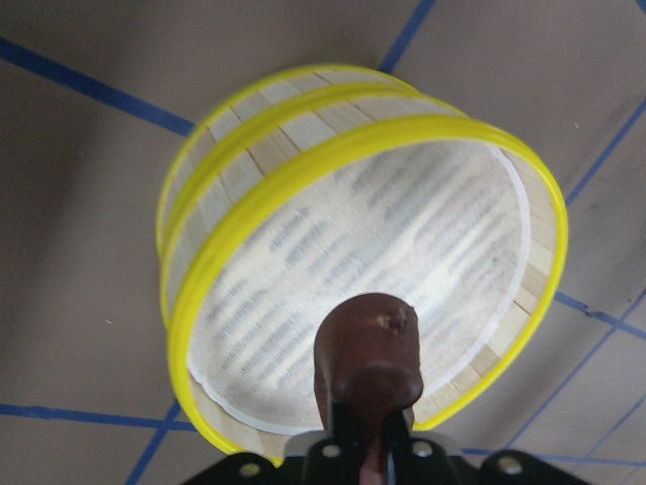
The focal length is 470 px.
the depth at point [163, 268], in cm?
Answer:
24 centimeters.
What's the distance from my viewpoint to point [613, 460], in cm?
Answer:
83 centimeters.
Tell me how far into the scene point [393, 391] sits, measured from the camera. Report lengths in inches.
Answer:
5 inches.
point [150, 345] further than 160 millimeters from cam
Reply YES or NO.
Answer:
YES.
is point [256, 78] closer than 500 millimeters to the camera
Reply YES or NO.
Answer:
YES.
